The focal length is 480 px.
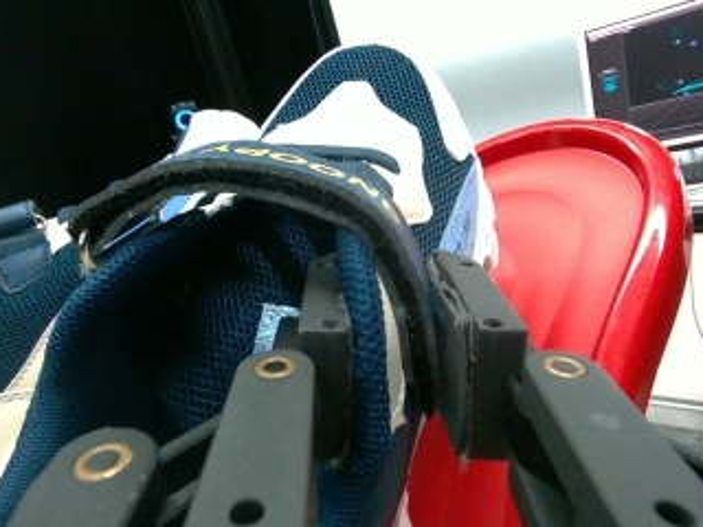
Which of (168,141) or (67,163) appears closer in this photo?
(67,163)

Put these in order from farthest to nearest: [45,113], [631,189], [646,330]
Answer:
[45,113]
[631,189]
[646,330]

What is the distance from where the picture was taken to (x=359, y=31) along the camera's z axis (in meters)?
1.585

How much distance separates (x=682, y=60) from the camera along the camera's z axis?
119.8 centimetres

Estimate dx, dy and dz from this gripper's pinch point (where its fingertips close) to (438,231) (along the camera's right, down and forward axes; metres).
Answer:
(0.014, -0.015, 0.011)

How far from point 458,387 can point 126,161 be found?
1.258 m

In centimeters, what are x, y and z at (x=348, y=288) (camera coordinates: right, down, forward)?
(-0.1, 0.5, 8.6)

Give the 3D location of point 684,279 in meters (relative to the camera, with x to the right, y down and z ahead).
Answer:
(0.112, 0.006, 0.160)

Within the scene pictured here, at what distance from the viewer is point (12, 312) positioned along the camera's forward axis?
0.549 feet

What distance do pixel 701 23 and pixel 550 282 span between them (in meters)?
1.383

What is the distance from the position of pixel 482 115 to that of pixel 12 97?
1.233 meters

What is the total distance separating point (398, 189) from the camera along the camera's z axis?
0.368ft

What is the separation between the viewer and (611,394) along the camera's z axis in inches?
2.51

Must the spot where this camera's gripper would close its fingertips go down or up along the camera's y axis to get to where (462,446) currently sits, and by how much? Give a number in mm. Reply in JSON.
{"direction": "down", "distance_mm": 24}

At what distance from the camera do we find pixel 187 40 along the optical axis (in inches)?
51.05

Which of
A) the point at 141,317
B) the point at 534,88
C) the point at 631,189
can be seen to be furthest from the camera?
the point at 534,88

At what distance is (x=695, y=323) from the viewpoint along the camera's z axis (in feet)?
5.398

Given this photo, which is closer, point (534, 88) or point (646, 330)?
point (646, 330)

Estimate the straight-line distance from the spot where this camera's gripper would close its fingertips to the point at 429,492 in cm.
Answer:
8.2

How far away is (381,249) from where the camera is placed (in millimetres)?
85

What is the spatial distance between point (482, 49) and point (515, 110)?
0.678ft

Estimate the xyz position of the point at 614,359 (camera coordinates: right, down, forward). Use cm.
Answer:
(8.0, 2.9, 14.5)

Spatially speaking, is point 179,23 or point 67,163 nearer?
point 67,163

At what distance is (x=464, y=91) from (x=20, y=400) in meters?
1.526

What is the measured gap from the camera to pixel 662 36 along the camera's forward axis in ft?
3.933

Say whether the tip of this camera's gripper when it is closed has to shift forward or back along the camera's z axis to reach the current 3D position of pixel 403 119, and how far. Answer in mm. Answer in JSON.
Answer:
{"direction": "forward", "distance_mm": 25}

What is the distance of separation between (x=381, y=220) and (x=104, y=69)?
1283 millimetres
